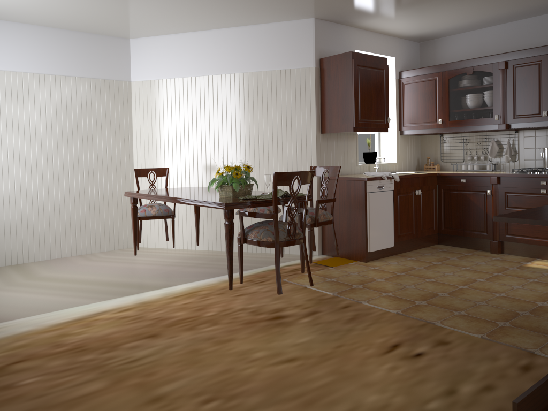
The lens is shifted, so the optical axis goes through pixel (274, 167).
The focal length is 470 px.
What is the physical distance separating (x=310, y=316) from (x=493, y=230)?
2.64 m

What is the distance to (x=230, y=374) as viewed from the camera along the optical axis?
2.27 meters

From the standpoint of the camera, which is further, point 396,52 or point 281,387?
point 396,52

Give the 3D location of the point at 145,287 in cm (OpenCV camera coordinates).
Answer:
(-105, 97, 385)

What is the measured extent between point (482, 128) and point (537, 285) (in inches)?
75.5

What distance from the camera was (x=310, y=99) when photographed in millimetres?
4888

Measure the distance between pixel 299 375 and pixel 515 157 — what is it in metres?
4.02

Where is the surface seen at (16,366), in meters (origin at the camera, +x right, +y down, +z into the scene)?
(-1.31, 1.01, 2.41)

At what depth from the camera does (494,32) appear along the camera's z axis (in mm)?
5317

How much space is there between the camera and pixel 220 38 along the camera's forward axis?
17.0ft

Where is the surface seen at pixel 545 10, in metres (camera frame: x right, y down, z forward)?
(2.75, -1.59, 4.79)

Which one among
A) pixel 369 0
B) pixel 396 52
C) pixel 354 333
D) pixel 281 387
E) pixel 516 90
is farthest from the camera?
pixel 396 52

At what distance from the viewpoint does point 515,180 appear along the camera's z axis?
463 centimetres

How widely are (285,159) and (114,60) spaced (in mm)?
2306

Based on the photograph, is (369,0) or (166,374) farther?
(369,0)

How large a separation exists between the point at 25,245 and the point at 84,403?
3.31 m

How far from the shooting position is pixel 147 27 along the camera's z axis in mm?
5083

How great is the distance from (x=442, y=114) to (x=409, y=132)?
49 cm

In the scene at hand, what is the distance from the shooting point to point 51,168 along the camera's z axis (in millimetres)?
5002

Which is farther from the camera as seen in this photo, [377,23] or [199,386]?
[377,23]

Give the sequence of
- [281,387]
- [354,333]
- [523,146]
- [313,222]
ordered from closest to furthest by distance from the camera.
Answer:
[281,387] → [354,333] → [313,222] → [523,146]

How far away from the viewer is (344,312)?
10.3 ft

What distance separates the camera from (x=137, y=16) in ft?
15.3
